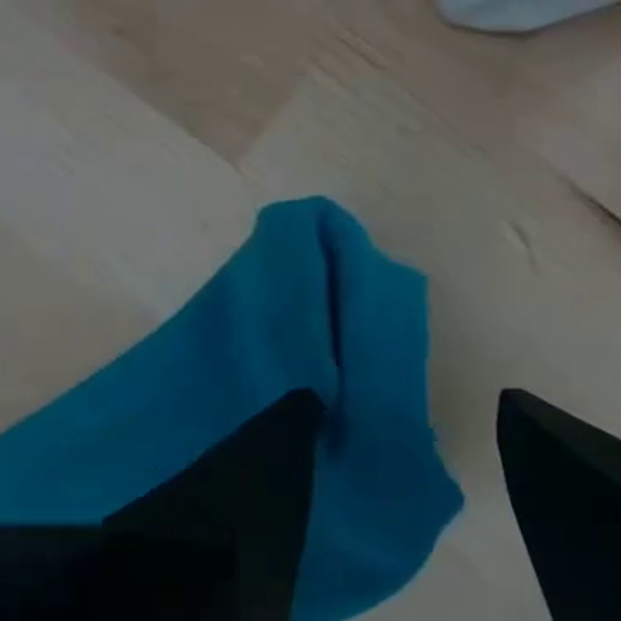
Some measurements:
**Question:** How far is the teal sock @ [256, 354] from me, looking through this camera? Tell me briefly.
**Answer:** 12.1cm from the camera.

**Question:** What's the left-right separation from the fingertips to the teal sock @ [256, 354]? Tell me briefly.
**Answer:** Around 3.2cm to the left.

